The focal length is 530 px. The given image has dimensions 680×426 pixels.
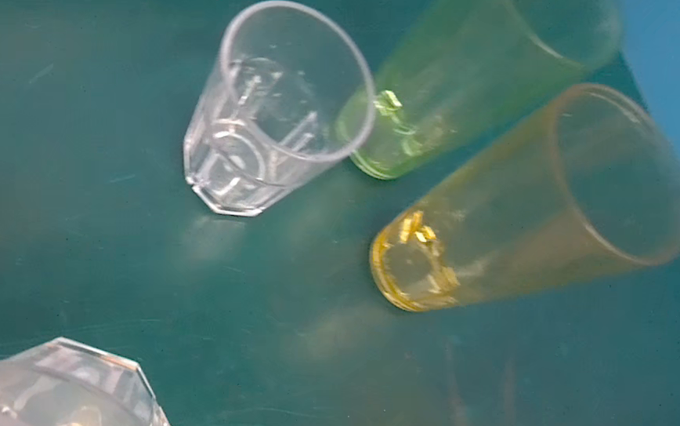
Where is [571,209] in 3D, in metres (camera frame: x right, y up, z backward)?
(0.091, -0.001, -0.263)

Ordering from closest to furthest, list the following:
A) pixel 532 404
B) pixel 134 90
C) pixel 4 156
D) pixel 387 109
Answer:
pixel 4 156 < pixel 134 90 < pixel 387 109 < pixel 532 404

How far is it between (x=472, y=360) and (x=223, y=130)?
0.765ft

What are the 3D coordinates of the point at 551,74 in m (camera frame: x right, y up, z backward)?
(0.091, 0.058, -0.297)

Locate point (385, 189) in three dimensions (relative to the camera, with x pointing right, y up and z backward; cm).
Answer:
(2.6, 1.3, -40.1)

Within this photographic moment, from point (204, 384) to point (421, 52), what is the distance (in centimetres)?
21.0

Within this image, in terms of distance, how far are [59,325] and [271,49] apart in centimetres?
17.7

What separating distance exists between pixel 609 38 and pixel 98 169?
0.885ft

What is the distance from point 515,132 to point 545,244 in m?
0.051

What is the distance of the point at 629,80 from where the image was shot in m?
0.631

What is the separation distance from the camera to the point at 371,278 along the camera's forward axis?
0.368 metres

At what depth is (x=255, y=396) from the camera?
0.293m

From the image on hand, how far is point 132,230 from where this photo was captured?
283mm

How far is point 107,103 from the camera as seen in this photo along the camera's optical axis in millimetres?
302

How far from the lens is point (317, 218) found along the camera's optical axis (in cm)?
36.0

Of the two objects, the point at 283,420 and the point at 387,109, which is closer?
the point at 283,420

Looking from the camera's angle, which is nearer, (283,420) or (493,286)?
(283,420)

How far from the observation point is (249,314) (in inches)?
12.13

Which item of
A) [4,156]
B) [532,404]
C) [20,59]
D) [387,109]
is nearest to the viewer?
[4,156]

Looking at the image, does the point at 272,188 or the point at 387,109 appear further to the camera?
the point at 387,109

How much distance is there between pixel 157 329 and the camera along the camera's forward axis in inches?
10.73

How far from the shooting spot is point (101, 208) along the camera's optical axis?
277 mm

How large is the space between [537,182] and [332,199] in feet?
0.448
